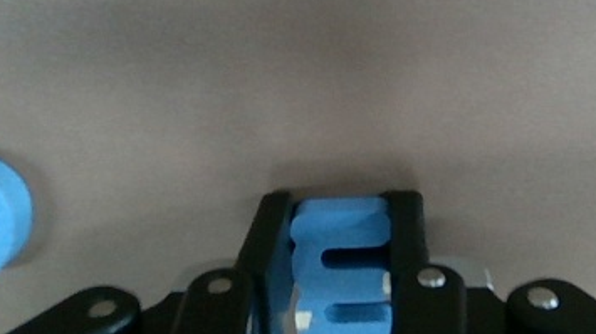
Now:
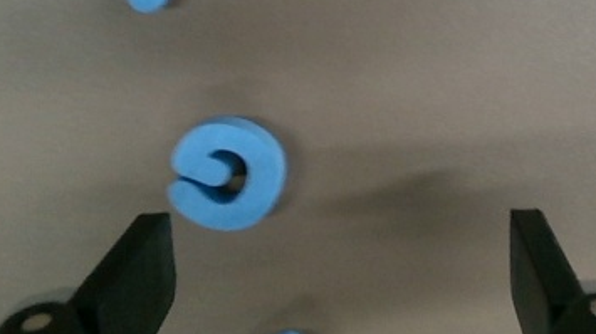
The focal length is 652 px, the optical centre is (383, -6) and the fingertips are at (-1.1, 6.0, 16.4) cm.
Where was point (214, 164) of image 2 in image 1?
out of view
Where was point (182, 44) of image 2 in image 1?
out of view
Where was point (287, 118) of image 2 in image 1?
[29, 145]
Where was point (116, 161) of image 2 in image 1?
out of view
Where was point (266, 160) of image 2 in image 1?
out of view
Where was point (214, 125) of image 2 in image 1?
out of view
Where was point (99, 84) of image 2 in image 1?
out of view
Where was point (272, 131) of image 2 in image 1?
[12, 163]
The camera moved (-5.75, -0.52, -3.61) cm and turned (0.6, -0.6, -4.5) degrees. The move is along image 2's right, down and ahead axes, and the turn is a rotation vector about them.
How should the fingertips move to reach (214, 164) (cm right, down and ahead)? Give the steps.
Same point in image 1: out of view, so can't triangulate
Depth ≈ 18.5 cm
Right of the camera = (x − centre x) × depth / focal length = (214 − 383) × 18.5 / 652 = -4.8 cm
Down from the camera = (y − centre y) × depth / focal length = (164 − (-6)) × 18.5 / 652 = 4.8 cm
From the fingertips = (right, down, depth) − fingertips = (-4.8, 4.8, 18.5) − (-1.1, 6.0, 16.4) = (-3.7, -1.2, 2.1) cm
Would closing now pinch that exact spot? no
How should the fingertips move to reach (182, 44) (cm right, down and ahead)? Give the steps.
Same point in image 1: out of view, so can't triangulate
Depth ≈ 18.8 cm
Right of the camera = (x − centre x) × depth / focal length = (182 − 383) × 18.8 / 652 = -5.8 cm
Down from the camera = (y − centre y) × depth / focal length = (44 − (-6)) × 18.8 / 652 = 1.4 cm
From the fingertips = (right, down, depth) − fingertips = (-5.8, 1.4, 18.8) − (-1.1, 6.0, 16.4) = (-4.7, -4.6, 2.4) cm
Would closing now pinch that exact spot? no
